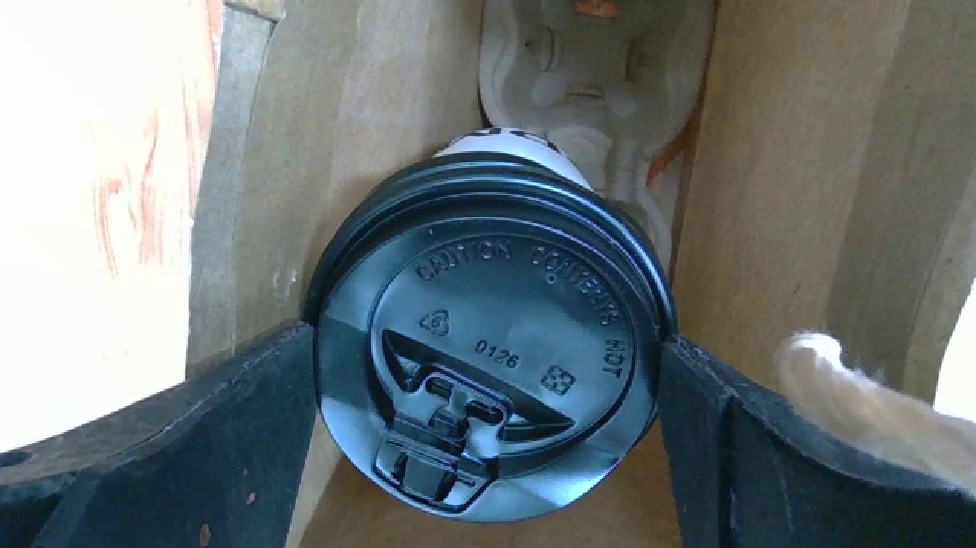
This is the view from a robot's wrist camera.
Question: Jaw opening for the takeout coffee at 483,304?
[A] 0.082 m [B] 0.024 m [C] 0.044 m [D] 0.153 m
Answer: A

